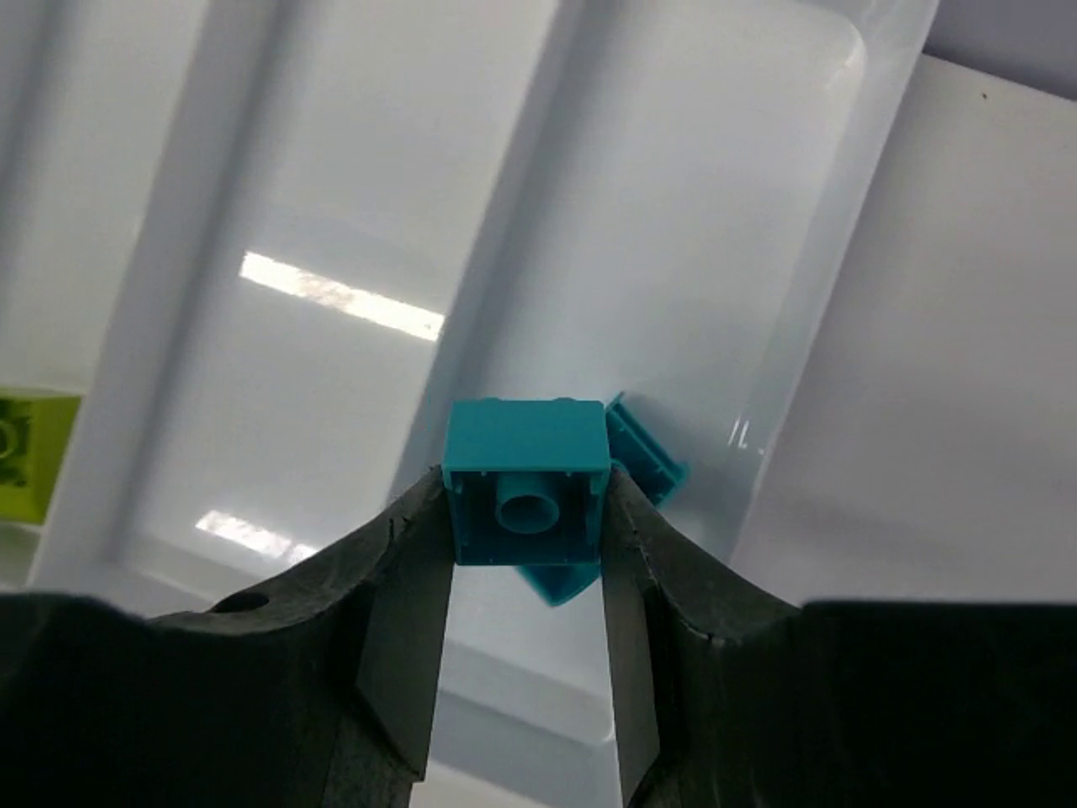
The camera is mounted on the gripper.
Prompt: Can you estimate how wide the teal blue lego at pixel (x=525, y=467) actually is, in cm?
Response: Approximately 3.1 cm.

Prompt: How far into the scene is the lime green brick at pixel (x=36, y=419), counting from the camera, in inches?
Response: Approximately 8.5 in.

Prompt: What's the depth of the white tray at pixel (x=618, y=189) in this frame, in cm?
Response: Approximately 22.2 cm.

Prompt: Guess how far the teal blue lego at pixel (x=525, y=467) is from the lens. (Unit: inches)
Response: Approximately 4.9 in.

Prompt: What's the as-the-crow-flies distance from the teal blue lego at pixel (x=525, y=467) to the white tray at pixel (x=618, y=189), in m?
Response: Approximately 0.132 m.

